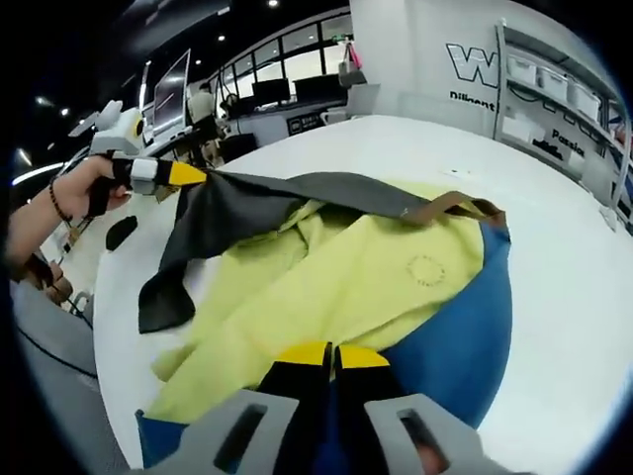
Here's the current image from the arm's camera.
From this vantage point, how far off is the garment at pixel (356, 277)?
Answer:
Roughly 14.6 cm
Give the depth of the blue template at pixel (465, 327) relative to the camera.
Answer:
Roughly 9.9 cm
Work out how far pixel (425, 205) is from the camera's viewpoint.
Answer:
Roughly 18.3 cm
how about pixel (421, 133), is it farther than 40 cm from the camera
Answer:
Yep
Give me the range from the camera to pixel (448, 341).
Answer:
Roughly 9.7 cm
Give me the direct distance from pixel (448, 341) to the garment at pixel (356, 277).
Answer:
Roughly 7.7 cm
